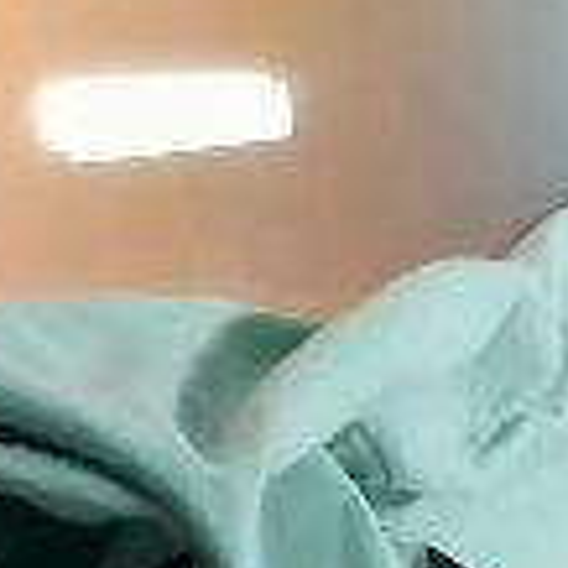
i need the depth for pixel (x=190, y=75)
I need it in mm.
291
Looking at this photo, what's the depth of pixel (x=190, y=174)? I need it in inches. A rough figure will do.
11
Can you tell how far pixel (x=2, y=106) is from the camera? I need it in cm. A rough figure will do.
24
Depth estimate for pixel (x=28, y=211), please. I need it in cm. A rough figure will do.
25
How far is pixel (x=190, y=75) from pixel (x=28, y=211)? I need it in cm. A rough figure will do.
6
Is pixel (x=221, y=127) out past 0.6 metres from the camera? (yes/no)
No
